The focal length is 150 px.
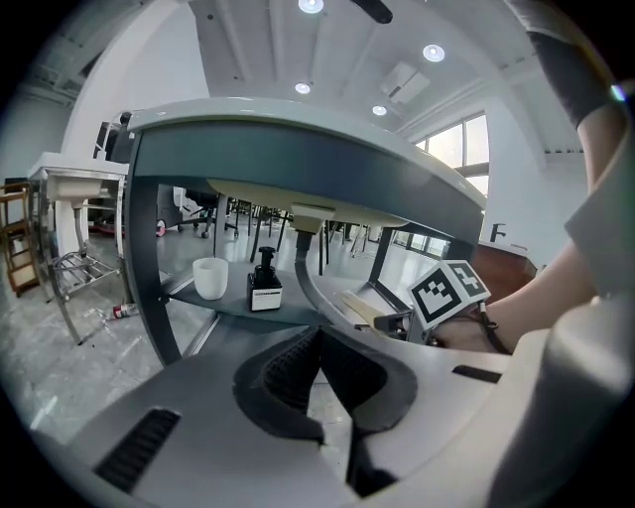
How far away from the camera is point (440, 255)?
3547 millimetres

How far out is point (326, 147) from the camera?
0.161 m

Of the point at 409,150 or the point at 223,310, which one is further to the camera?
the point at 223,310

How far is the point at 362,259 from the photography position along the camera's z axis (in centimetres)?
176.8

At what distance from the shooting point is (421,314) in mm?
163

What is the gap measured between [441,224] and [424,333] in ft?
0.568

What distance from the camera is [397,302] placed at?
0.455 meters

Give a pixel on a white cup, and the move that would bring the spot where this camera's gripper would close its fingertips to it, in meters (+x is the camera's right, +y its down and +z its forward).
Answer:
(210, 278), offset (-0.233, -0.001, 0.167)

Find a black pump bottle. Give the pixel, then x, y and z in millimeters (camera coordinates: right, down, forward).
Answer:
[263, 287], at (-110, 69, 292)

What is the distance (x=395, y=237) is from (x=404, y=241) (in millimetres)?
516

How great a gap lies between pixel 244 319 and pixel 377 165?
0.682 m

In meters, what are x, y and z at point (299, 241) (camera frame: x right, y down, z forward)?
(-0.047, -0.030, 0.380)

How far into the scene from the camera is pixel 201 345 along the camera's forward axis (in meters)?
0.386

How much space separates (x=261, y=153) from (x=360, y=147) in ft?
0.404

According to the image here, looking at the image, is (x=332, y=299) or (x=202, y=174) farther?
(x=332, y=299)

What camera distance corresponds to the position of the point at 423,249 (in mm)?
4193

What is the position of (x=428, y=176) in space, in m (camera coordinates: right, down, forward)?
(0.167, -0.117, 0.182)

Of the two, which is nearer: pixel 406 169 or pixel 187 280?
pixel 406 169

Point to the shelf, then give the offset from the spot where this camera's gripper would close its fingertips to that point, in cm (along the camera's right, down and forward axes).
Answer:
(234, 296), offset (-21.1, 5.2, 22.5)

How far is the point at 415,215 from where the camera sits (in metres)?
0.197
